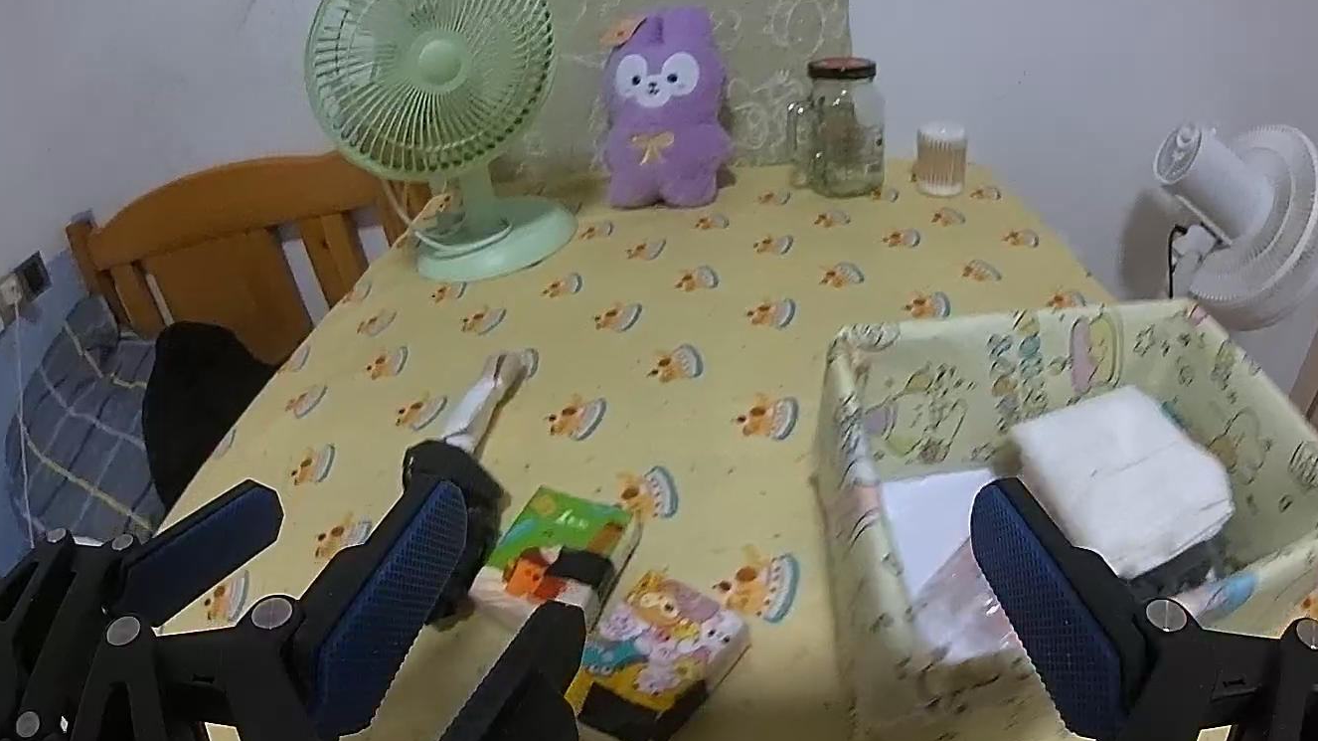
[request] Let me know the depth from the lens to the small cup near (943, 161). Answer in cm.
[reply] About 60.4cm from the camera.
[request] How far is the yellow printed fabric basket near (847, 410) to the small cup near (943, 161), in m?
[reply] ~0.481m
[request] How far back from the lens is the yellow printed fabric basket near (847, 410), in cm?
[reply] It's roughly 20.6cm from the lens.
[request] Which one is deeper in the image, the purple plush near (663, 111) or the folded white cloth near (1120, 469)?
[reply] The farther one is the purple plush.
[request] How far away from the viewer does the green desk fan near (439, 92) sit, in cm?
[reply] Around 41.9cm.
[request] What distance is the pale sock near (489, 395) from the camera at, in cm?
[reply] Estimated at 36.0cm.
